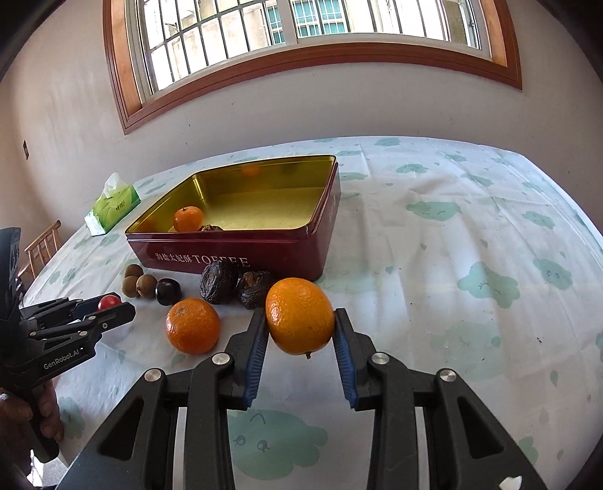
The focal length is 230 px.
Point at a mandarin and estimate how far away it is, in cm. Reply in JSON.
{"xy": [300, 316], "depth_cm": 10.3}
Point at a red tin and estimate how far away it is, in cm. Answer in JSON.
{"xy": [234, 260], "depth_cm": 19.1}
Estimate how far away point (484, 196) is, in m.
0.249
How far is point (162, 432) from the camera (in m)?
0.045
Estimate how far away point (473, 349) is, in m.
0.111
